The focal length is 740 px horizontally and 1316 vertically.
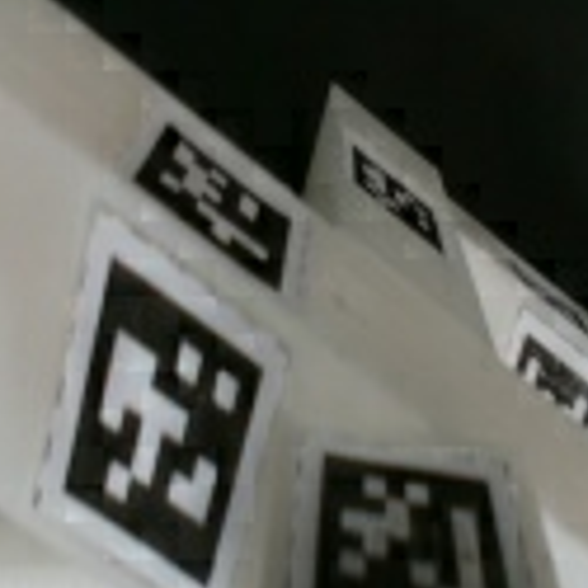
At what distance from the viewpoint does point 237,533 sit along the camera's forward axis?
10.1 centimetres

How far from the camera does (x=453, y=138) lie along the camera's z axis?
0.625 ft

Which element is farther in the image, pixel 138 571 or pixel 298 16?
pixel 298 16

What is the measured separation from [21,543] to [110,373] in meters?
0.03

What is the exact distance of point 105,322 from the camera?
97mm

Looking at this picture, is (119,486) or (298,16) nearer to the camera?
(119,486)

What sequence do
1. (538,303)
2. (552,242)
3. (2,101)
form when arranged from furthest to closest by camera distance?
(552,242)
(538,303)
(2,101)

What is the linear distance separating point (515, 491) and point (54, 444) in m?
0.06

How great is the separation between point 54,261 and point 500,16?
126mm

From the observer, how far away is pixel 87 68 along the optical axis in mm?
111

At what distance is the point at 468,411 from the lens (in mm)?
105

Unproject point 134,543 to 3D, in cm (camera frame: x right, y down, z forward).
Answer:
(-2.2, 1.9, 10.2)

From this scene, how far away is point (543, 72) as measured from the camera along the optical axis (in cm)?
18.7

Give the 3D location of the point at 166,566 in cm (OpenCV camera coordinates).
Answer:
(-1.8, 2.1, 10.3)

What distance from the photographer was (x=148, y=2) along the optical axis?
188 millimetres

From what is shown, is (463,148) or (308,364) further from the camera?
(463,148)

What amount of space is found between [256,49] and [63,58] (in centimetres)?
8.4

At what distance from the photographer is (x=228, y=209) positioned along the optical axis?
106mm

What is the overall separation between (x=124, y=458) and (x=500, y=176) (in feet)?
0.40

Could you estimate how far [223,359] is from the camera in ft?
0.32

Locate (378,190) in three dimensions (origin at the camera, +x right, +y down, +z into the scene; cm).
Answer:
(1.8, -1.2, 15.4)

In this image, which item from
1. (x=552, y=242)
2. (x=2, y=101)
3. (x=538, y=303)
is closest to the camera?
(x=2, y=101)

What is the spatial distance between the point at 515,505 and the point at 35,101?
0.07 meters
